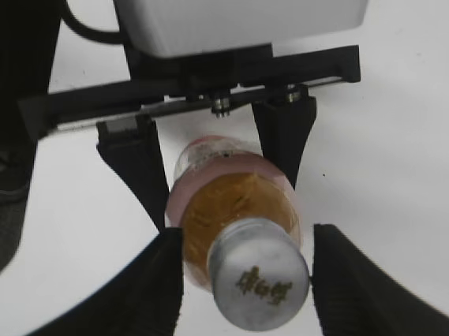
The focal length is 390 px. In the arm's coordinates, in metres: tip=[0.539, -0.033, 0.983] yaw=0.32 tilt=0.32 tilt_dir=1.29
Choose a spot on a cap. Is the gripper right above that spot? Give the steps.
Cap: at (258, 285)
Where the gripper would land: (250, 256)
Error right in the image ≈ -0.002 m
Error up in the image ≈ 0.000 m
Image right, in the arm's axes = (cos(yaw), sin(yaw)) = (cos(0.32), sin(0.32)) = (0.949, 0.315)
Image up, in the arm's axes = (-sin(yaw), cos(yaw)) = (-0.315, 0.949)
Move = error right × image right + error up × image up = -0.002 × (0.949, 0.315) + 0.000 × (-0.315, 0.949) = (-0.002, -0.001) m
Target = tip + move = (0.539, -0.033) + (-0.002, -0.001) = (0.537, -0.034) m
Length of the move = √((-0.002)² + (-0.001)²) = 0.002 m
Lined up (within 0.02 m)? 0.002 < 0.02, so yes
